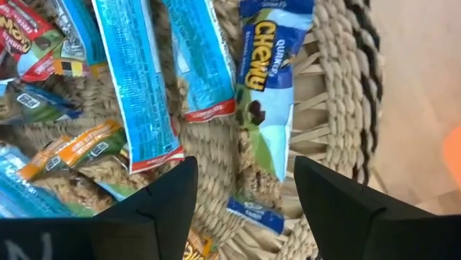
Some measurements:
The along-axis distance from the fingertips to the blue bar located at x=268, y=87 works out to 2.4 cm.
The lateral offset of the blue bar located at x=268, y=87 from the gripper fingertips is 1.0 cm right.
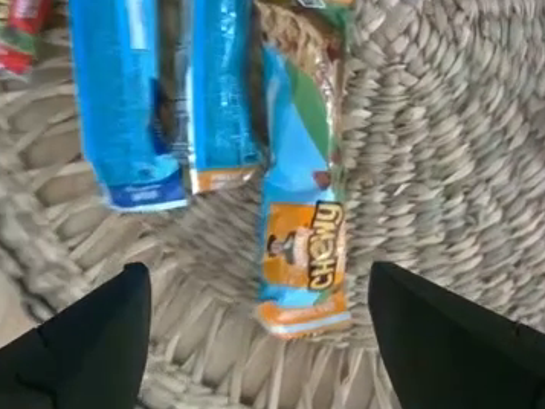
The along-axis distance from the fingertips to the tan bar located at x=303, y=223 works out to 6.5 cm.
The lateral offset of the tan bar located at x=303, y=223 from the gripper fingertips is 1.7 cm right.
